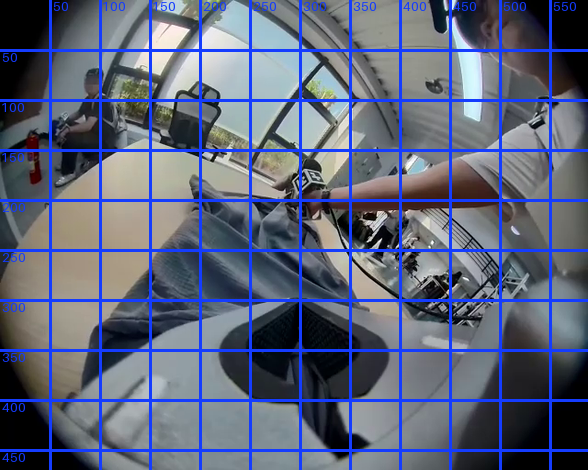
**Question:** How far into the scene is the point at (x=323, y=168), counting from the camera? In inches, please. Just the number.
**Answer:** 82.2

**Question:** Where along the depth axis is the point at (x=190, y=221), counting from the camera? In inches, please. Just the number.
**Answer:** 7.3

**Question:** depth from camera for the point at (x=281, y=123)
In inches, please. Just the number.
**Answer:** 69.9

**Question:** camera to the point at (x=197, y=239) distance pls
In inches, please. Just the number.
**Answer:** 6.9

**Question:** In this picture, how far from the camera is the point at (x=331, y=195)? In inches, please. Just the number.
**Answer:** 15.8

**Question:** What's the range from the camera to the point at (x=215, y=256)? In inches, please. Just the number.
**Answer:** 7.2

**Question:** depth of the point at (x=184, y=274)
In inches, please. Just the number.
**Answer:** 5.4

